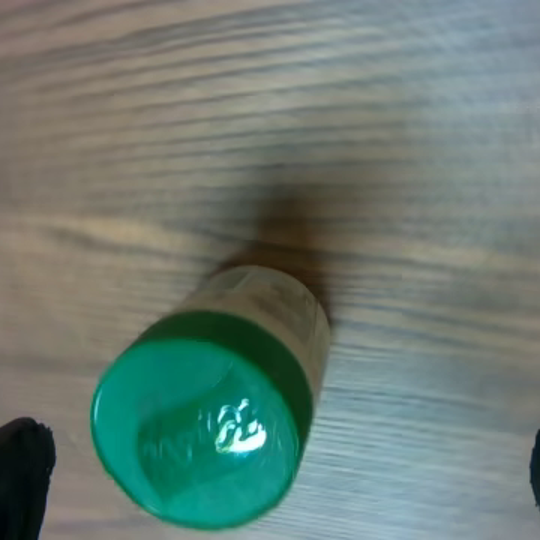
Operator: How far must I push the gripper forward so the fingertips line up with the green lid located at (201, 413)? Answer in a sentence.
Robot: Measured along the approach axis, the fingertips are short of the green lid located at (201, 413) by 1.3 inches.
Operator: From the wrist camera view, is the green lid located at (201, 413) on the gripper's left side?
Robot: yep
